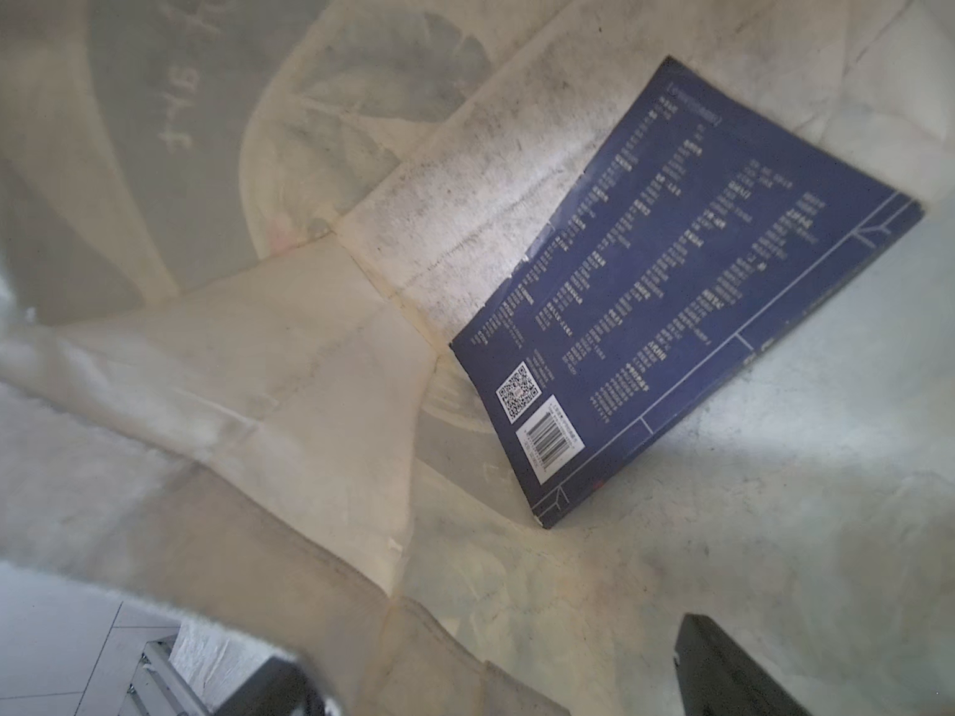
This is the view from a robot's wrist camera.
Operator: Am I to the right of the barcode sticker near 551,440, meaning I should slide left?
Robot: Nope.
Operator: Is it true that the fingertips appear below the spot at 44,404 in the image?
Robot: Yep.
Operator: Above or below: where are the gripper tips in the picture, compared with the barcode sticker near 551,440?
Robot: The gripper tips appear below the barcode sticker near 551,440 in the picture.
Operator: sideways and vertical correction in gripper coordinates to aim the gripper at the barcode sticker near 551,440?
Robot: You'd move 1.9 cm to the right and 2.1 cm down.
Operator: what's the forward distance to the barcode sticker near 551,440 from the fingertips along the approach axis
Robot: Estimated 10.3 cm.
